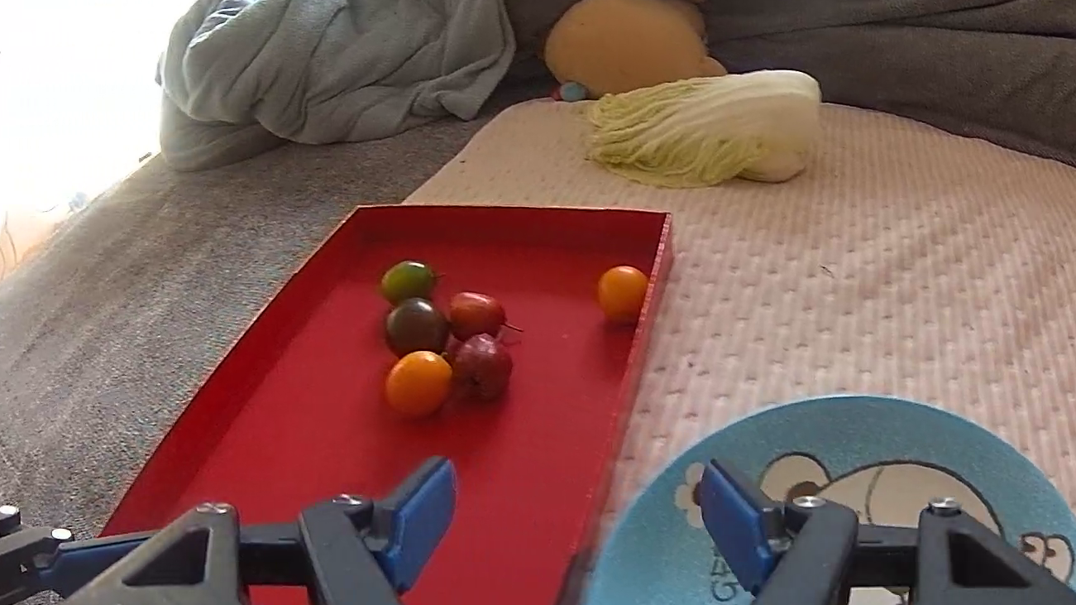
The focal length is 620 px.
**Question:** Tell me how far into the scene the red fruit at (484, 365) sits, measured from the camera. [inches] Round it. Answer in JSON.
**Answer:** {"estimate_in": 12}

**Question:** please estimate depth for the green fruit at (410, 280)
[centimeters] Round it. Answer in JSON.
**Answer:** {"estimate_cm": 39}

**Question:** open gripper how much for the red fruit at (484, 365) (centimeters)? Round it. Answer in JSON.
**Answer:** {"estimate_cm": 3}

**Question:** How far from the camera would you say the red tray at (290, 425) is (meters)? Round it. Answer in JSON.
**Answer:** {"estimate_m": 0.33}

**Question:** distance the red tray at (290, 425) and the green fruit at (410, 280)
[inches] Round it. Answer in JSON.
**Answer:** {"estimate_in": 5}

